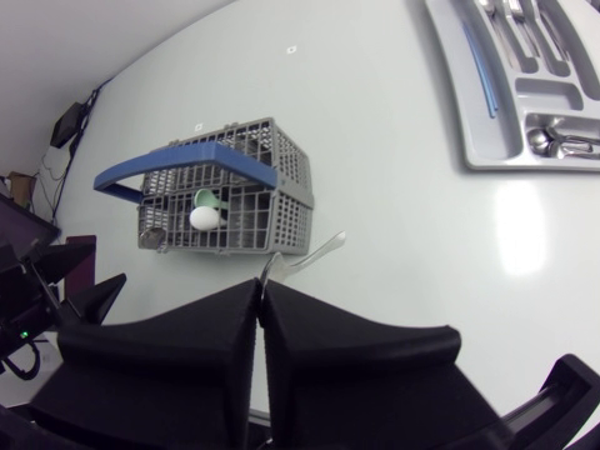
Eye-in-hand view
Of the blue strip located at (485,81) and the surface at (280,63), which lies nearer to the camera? The blue strip located at (485,81).
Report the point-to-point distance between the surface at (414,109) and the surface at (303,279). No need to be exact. About 28 cm.
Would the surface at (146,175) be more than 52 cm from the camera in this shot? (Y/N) N.
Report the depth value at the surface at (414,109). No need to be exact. About 35 cm.
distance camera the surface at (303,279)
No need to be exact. About 38 cm.
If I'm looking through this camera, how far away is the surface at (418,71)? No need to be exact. About 35 cm.
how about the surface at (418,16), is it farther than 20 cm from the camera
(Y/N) Y.
